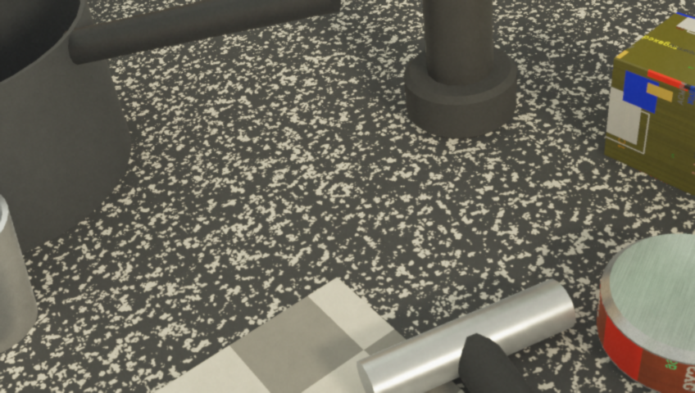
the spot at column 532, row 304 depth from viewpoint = 42 centimetres
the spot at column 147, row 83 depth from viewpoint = 68 centimetres
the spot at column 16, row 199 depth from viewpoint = 52 centimetres
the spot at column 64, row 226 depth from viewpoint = 55 centimetres
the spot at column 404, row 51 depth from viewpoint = 67 centimetres
